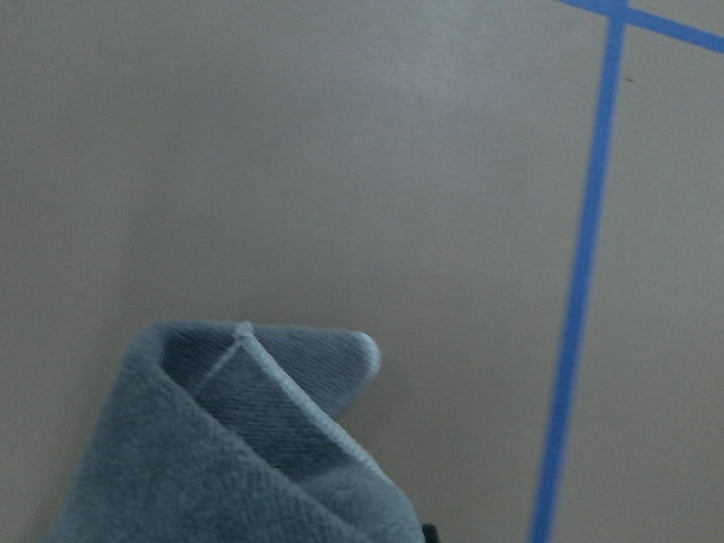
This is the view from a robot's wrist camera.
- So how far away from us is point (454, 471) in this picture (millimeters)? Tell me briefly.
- Point (454, 471) sits 227 mm from the camera.
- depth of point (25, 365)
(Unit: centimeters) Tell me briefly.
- Point (25, 365) sits 20.5 cm from the camera.
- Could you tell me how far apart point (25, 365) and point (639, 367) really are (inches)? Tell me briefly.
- Between point (25, 365) and point (639, 367), the distance is 10.6 in.
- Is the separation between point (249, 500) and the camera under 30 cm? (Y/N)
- Y
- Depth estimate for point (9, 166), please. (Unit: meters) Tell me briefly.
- Measured from the camera, point (9, 166) is 0.215 m away.
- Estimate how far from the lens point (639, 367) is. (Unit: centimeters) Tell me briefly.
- In camera coordinates, point (639, 367) has a depth of 25.0 cm.
